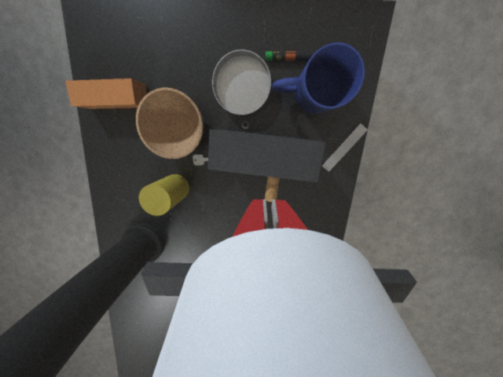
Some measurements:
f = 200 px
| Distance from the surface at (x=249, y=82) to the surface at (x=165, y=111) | 155 mm |
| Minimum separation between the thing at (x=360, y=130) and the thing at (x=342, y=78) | 56 mm |
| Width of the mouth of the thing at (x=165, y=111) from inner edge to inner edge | 101 mm |
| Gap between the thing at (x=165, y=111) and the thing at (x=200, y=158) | 23 mm |
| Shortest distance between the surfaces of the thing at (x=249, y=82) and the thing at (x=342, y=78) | 10 mm |
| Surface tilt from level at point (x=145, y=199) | 0° |
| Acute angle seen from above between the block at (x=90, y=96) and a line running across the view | 1° |
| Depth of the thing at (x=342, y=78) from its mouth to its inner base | 82 mm |
